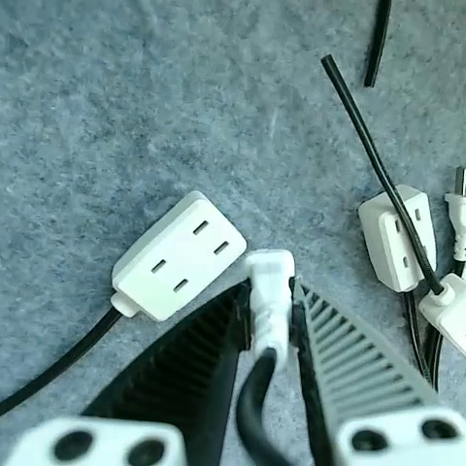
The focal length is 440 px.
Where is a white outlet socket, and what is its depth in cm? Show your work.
Pixel: (178, 255)
Endpoints: (119, 310), (224, 215)
Apparent size = √((224 - 119)² + (310 - 215)²) = 142 px
Actual size ≈ 5.9 cm
Distance from the camera = focal length × actual size / apparent size = 440 × 5.9 / 142 = 18.3 cm
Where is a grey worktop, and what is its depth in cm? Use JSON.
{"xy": [90, 98], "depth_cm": 16.0}
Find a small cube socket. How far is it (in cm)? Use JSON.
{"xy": [465, 319], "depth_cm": 24.2}
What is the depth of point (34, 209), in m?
0.16
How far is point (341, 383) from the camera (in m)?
0.09
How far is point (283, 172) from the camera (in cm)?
20.2
